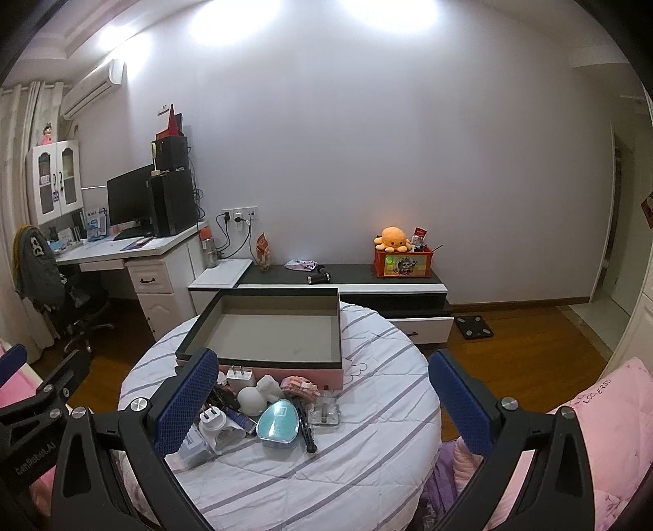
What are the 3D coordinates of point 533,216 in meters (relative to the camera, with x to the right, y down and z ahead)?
(1.642, -0.495, 1.388)

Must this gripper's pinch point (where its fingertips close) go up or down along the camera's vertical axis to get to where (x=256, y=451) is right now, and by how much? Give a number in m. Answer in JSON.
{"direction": "down", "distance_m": 0.188}

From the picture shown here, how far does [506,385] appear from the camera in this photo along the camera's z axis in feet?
3.42

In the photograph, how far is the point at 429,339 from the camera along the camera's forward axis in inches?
52.87

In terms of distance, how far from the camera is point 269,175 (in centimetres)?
140.7

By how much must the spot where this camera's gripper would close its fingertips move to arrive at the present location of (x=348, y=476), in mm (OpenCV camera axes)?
(31, 198, 105)

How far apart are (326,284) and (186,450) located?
3.776 feet

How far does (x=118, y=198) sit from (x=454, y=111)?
235.3 centimetres

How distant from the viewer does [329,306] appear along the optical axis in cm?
56.7

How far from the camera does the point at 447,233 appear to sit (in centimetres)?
150.7

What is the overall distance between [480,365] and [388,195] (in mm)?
1174

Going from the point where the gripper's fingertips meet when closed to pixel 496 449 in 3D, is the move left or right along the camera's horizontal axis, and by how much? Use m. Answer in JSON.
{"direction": "right", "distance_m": 0.046}

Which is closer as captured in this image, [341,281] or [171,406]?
[171,406]

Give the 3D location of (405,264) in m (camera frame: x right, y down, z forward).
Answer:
(0.478, -0.087, 1.385)

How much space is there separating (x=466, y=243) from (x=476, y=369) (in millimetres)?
848

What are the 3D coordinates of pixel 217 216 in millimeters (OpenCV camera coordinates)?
(-684, -418, 1517)

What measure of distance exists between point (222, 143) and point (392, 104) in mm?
1067

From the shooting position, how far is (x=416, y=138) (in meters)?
1.27

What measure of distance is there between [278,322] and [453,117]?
5.210 feet

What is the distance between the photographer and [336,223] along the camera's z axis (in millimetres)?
1523

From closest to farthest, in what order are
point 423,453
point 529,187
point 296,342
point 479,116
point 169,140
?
point 423,453 → point 296,342 → point 169,140 → point 479,116 → point 529,187

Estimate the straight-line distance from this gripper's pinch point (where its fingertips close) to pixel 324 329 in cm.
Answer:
39.0

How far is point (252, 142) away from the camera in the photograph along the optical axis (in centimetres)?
131.8

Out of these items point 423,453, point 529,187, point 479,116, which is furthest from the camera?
point 529,187

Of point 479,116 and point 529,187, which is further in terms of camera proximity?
point 529,187

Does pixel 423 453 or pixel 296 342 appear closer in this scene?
pixel 423 453

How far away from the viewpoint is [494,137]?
1199 mm
